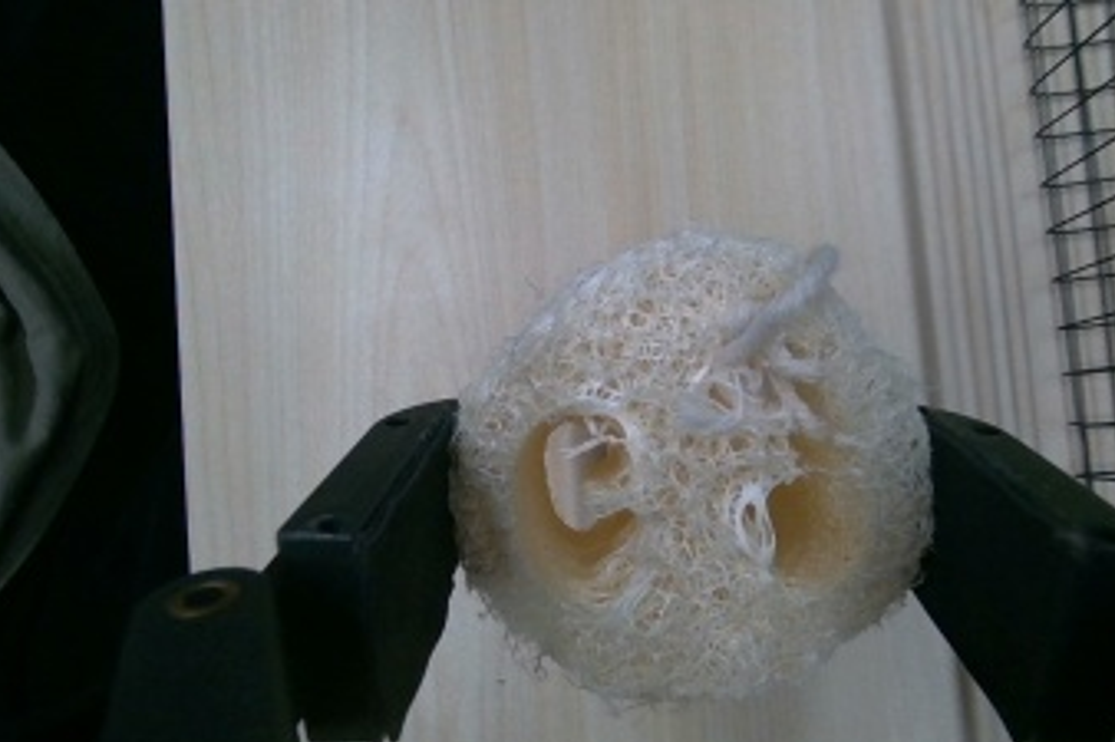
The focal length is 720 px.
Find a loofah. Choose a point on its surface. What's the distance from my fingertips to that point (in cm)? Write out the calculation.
Where the fingertips would meet: at (665, 437), depth: about 11.2 cm
Loofah: at (691, 496), depth: about 7.4 cm
Forward = object depth - fingertip depth = 7.4 - 11.2 = -3.8 cm
Right of the fingertips: about 0.0 cm
Down from the fingertips: about 0.4 cm
Distance = sqrt(forward^2 + right^2 + down^2) = sqrt((-3.8)^2 + 0.0^2 + 0.4^2) = 3.8 cm
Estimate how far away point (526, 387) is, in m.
0.074
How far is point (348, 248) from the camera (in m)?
0.203
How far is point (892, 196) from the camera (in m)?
0.199
